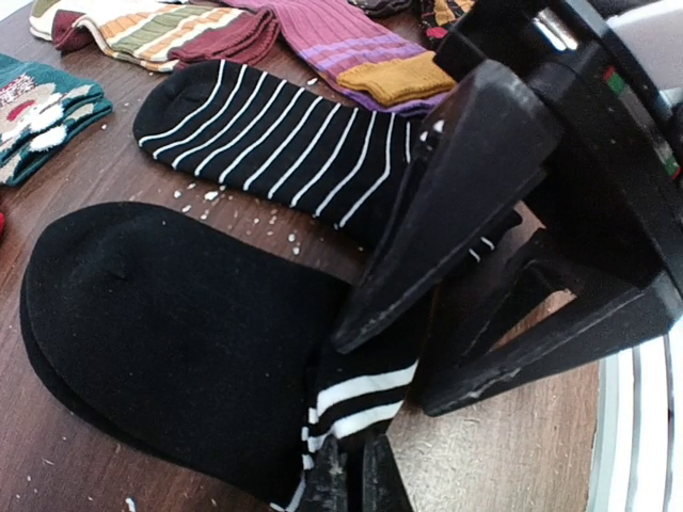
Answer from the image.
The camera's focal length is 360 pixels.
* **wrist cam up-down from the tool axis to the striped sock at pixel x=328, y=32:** up by 144 mm
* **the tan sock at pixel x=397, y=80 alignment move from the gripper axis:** right by 23 mm and up by 105 mm
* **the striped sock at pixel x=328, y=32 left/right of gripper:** left
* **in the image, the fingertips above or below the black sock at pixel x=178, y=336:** below
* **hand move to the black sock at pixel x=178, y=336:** left by 56 mm, up by 23 mm and forward by 21 mm
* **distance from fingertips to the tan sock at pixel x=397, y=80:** 185 mm
